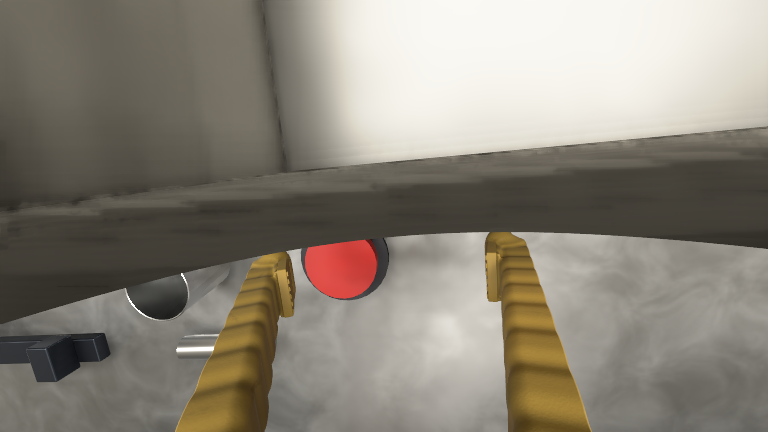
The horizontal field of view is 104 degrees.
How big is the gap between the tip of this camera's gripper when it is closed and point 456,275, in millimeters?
108

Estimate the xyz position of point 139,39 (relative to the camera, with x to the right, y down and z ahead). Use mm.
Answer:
(-118, -85, 147)

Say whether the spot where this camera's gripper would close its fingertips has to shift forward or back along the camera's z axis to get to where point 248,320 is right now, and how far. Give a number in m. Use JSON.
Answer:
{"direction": "back", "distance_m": 0.095}

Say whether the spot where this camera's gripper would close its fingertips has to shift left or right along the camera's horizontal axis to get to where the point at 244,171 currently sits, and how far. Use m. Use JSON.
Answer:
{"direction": "left", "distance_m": 0.108}

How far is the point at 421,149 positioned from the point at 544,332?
21.1 centimetres

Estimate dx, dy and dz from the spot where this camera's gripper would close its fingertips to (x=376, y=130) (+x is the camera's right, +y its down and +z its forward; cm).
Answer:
(-1.0, -11.7, 5.8)

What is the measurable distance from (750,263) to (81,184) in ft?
1.59

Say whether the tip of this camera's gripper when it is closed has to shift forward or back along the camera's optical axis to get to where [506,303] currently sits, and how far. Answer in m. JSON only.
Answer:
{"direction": "back", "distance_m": 0.098}

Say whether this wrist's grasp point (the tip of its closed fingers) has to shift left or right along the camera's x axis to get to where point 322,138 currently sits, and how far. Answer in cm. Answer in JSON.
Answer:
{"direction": "left", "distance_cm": 6.2}

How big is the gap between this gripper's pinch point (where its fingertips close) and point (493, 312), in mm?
150

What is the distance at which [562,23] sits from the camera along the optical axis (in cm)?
25.8

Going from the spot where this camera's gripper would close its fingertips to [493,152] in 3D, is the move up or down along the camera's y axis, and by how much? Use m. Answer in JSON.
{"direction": "up", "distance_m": 0.095}

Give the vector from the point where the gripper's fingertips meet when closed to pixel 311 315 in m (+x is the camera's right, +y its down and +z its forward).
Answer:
(-0.082, 0.072, 0.102)

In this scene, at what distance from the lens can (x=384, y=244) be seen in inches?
11.86

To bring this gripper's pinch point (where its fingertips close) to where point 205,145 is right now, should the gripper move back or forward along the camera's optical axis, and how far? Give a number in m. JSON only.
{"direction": "back", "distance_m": 0.042}

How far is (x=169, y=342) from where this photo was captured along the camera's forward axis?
35.6cm

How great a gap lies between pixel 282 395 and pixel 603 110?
17.40 inches

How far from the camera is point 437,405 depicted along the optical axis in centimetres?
34.0

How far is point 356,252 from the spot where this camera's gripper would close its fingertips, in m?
0.07

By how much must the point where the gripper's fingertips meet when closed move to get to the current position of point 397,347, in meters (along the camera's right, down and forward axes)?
(0.011, 0.106, 0.100)
